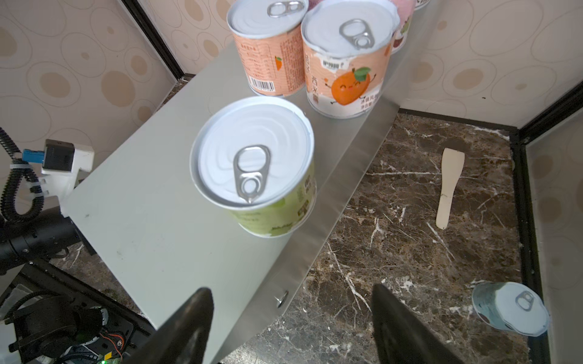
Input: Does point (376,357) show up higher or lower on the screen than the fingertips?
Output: lower
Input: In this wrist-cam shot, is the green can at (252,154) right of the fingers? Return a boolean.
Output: false
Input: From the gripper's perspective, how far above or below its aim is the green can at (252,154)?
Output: up: 46 mm
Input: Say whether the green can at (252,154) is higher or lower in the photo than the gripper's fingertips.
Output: higher
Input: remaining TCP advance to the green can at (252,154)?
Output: about 52 mm
